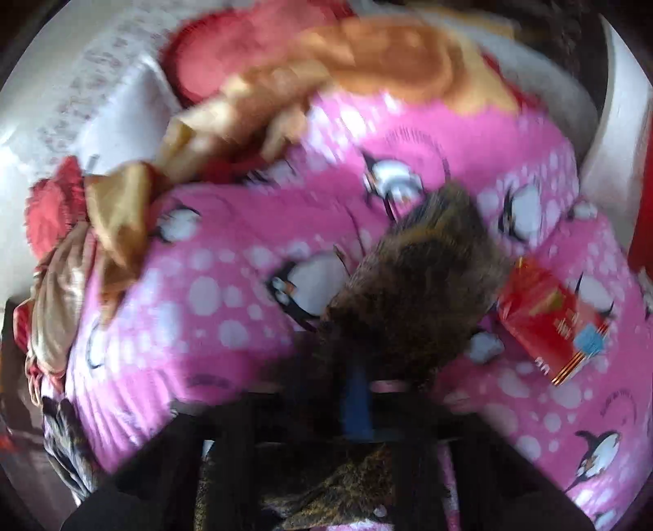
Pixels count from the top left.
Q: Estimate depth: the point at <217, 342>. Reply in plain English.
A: The distance between the lens and the point at <217, 342> is 10.5 cm.
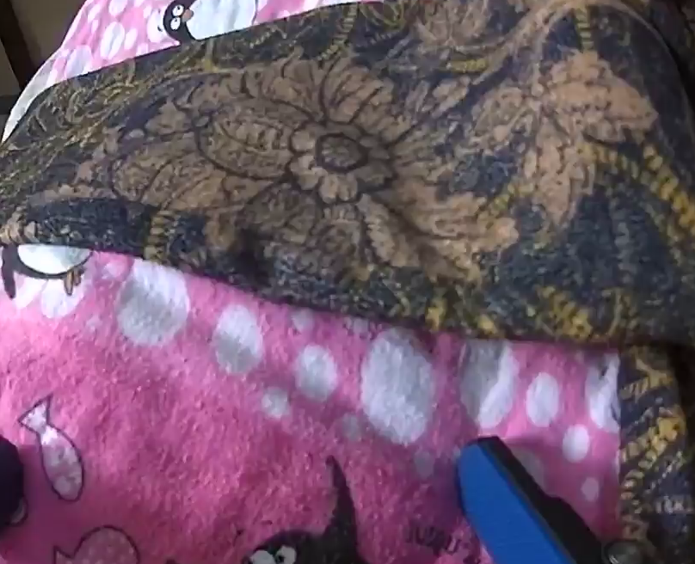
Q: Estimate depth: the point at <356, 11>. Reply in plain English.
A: The distance between the lens and the point at <356, 11> is 18.7 cm.
